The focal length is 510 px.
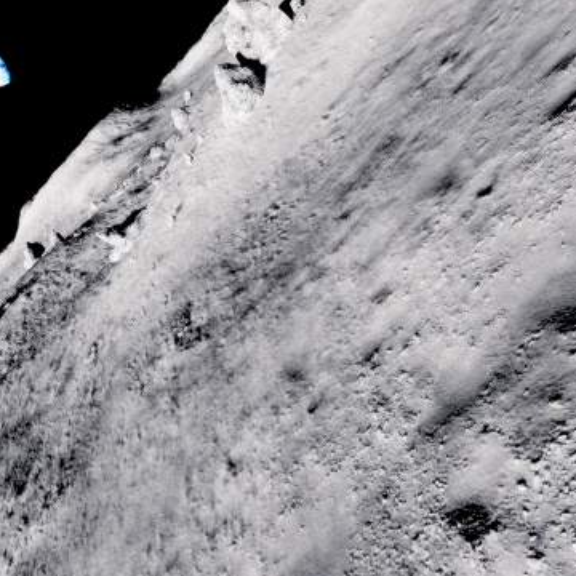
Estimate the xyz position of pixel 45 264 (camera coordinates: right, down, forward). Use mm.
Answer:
(-28064, -3137, 62651)

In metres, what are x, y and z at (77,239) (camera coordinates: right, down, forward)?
(-24.46, -6.14, 62.33)

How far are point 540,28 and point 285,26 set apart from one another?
19828 mm

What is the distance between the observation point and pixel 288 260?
13633 millimetres

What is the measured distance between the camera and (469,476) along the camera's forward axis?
15.1 feet

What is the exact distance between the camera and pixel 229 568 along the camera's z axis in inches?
315

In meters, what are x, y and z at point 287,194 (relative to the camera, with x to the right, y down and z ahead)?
(0.03, -3.29, 17.38)

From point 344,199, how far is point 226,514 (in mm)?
7254

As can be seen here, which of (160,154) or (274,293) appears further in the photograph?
(160,154)

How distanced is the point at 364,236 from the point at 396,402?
4353 mm

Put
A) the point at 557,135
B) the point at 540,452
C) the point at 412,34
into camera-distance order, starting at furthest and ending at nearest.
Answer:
1. the point at 412,34
2. the point at 557,135
3. the point at 540,452

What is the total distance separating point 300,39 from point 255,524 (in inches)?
862

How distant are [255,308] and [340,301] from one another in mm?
4626

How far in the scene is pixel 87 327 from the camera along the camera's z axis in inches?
1367

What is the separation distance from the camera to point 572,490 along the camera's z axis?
3.55 metres

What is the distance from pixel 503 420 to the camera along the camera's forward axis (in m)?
4.51

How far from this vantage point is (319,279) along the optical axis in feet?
36.4

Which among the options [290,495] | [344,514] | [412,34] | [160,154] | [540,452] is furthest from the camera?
[160,154]

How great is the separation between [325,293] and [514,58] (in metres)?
5.50

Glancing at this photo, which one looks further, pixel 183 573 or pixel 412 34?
pixel 412 34

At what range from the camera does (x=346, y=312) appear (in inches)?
355

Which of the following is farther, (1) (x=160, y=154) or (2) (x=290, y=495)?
(1) (x=160, y=154)

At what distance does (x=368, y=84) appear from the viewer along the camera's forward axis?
51.8ft
